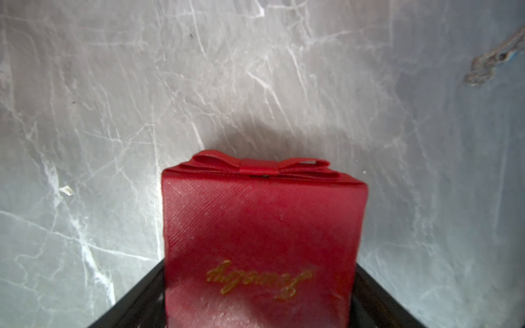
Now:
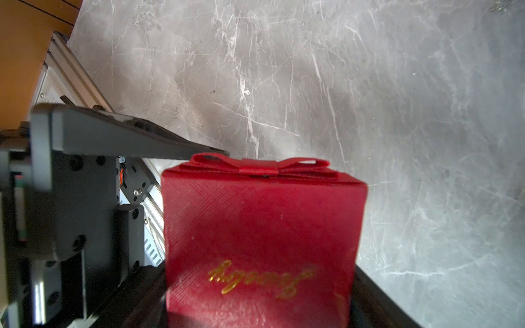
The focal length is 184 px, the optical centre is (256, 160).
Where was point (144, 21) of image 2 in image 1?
out of view
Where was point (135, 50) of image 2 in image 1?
out of view
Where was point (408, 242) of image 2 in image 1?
out of view
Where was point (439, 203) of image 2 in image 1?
out of view
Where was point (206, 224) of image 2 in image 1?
moved
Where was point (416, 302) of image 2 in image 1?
out of view
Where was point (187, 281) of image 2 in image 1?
moved
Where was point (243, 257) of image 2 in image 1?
moved
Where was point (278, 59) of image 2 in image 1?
[121, 126]
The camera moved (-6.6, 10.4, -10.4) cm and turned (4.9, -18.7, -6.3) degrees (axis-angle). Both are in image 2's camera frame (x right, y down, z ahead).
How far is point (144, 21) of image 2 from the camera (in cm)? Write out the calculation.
Match in image 1: out of view, so can't triangulate
Estimated depth ≈ 30.9 cm
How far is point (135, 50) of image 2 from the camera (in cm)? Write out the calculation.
Match in image 1: out of view, so can't triangulate
Estimated depth ≈ 32.1 cm
